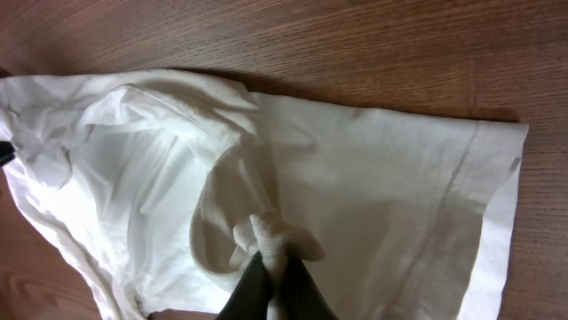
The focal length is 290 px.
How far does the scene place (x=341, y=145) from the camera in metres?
0.226

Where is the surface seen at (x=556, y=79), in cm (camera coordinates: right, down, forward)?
(15.5, -4.5, 16.1)

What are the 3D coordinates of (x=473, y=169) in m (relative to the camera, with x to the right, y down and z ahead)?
(0.130, 0.007, 0.194)

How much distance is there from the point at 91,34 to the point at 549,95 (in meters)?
0.380

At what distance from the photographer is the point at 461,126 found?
0.188m

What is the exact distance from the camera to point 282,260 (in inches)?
3.29

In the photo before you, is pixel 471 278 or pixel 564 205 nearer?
pixel 564 205

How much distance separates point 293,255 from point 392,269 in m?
0.188

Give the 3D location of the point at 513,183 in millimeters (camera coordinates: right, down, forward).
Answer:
(153, 16, 187)

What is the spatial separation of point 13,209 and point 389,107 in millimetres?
665

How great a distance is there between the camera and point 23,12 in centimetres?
32.0

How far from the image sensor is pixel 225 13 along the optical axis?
0.226 metres

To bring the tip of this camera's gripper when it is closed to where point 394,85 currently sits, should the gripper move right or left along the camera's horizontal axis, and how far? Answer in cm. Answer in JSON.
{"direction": "right", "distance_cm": 7.7}

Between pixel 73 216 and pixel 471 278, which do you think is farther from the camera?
pixel 73 216

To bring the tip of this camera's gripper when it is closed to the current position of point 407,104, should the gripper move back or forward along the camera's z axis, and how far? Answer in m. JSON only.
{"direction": "forward", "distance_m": 0.102}

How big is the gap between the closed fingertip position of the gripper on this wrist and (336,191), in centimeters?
15.4

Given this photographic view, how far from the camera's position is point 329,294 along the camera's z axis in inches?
10.45

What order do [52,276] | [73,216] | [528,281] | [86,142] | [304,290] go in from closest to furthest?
[304,290] → [528,281] → [86,142] → [73,216] → [52,276]

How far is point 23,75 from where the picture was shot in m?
0.361

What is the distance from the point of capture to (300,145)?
9.47 inches

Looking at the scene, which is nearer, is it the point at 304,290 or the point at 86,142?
the point at 304,290

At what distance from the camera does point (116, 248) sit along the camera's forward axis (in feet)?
1.277

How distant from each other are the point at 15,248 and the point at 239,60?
684 millimetres

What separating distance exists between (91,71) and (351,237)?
1.044 ft

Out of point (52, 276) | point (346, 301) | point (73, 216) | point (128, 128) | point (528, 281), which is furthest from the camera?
point (52, 276)

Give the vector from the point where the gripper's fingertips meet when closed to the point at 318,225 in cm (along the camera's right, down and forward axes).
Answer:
(3.3, 2.4, 16.1)

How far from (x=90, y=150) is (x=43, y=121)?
7.9cm
